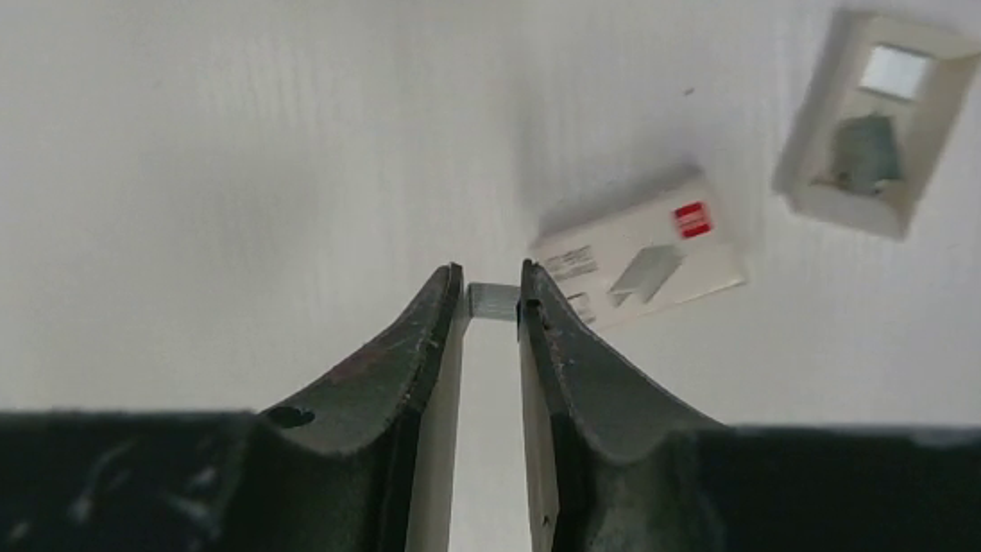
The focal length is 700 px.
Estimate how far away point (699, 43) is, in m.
0.192
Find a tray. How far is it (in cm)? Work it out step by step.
Location: (879, 120)
Opposite edges: (838, 224), (917, 22)
Size in the image = √((917 − 838)² + (224 − 22)²) = 217 px
Actual size ≈ 5.7 cm
Depth = focal length × actual size ÷ size in the image = 700 × 5.7 ÷ 217 = 18.4 cm
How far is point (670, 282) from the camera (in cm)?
19.4
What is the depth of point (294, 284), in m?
0.233
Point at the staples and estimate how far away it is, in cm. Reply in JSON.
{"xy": [493, 301], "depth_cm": 15.2}
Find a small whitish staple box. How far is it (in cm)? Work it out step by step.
Location: (639, 260)
Opposite edges: (619, 212), (660, 309)
Size in the image = √((660 − 619)² + (309 − 212)²) = 105 px
Actual size ≈ 3.0 cm
Depth = focal length × actual size ÷ size in the image = 700 × 3.0 ÷ 105 = 20.0 cm
